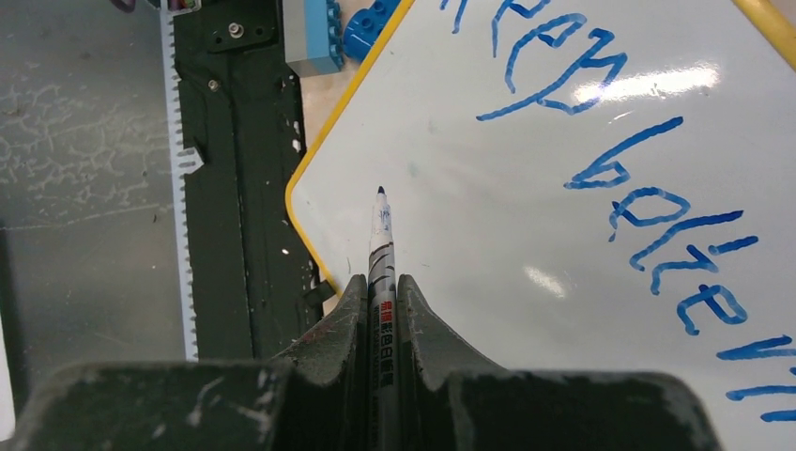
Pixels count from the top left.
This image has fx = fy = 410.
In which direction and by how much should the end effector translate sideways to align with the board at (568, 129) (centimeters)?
7.7 right
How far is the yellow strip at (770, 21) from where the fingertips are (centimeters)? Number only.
15.0
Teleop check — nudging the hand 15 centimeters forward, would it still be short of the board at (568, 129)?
No.
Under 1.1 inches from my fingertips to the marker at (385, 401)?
No.
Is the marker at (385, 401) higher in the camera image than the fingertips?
No.
